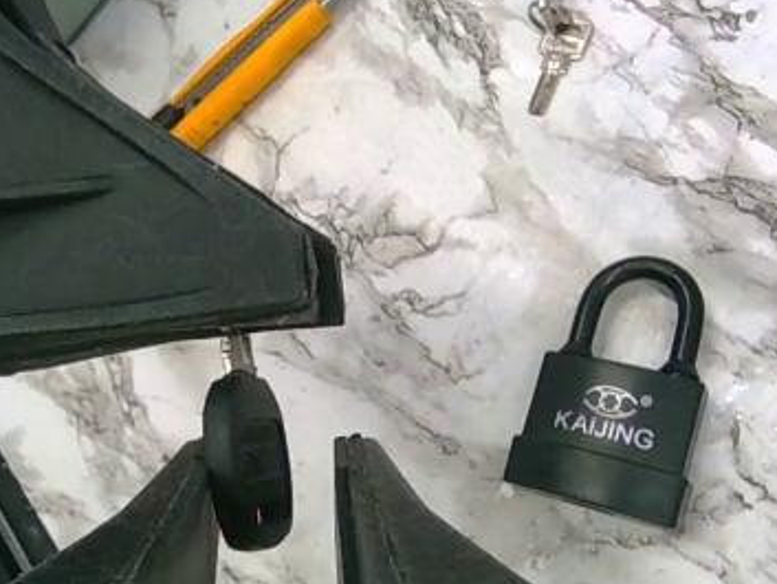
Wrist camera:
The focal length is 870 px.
Q1. Suppose I mirror this picture across its horizontal axis. Would the key at 566,31 then appear on the right or left?
A1. right

Q2. If this photo were flipped horizontally, which side would the curved shackle be on, right or left?
A2. left

Q3. If you read the photo like a line of English text, does the black padlock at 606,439 come after or before the middle?
A3. after

